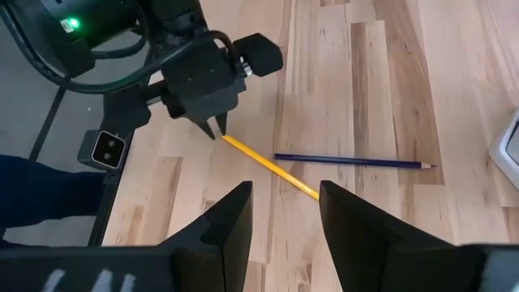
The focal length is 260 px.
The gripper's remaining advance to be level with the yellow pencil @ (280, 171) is 18.8 centimeters.
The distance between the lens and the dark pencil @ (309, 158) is 31.3 centimeters.
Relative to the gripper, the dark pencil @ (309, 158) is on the right.
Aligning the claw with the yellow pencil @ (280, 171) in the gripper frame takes 0.8 centimeters right and 8.3 centimeters down.
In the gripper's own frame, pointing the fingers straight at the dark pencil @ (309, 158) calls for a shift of 4.3 centimeters right and 6.8 centimeters down.
